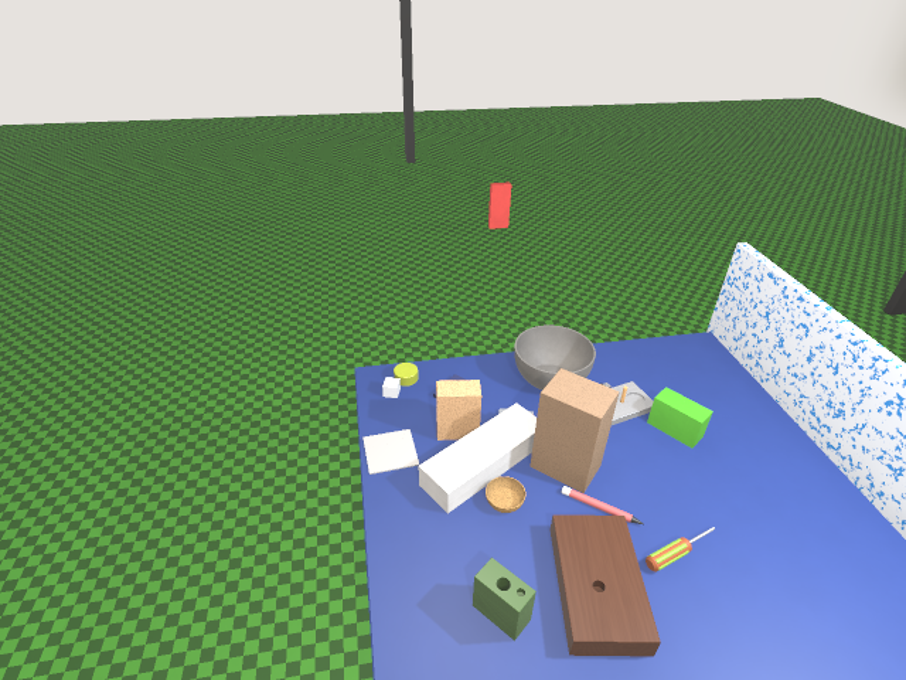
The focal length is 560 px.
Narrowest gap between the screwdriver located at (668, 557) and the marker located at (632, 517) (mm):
42 mm
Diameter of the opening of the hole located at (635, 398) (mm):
32 mm
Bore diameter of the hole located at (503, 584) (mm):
17 mm
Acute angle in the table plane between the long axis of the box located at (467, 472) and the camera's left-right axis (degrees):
41°
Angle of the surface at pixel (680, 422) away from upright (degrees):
0°
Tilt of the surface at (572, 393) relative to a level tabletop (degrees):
0°
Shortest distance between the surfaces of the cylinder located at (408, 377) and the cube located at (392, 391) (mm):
9 mm
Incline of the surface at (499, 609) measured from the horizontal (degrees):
90°
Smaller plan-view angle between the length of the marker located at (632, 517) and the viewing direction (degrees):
61°
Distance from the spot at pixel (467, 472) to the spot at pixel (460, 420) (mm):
108 mm
